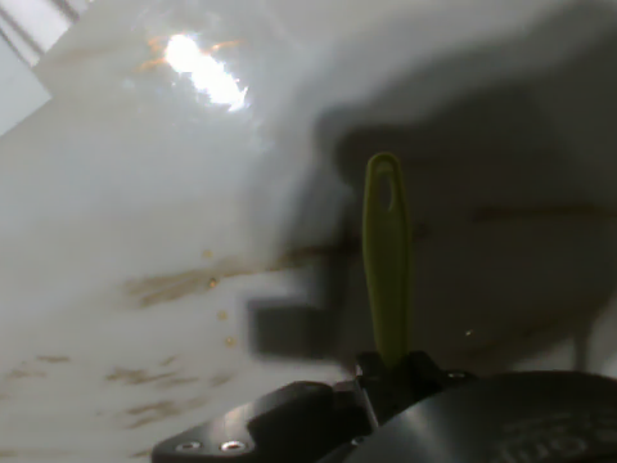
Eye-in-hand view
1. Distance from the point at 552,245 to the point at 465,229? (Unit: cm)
3.9 cm
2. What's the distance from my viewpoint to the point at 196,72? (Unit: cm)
23.0 cm
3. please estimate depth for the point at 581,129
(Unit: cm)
24.6 cm
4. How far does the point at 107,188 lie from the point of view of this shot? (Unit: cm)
23.6 cm
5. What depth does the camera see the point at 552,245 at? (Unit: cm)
25.5 cm
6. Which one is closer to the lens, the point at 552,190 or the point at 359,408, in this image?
The point at 359,408
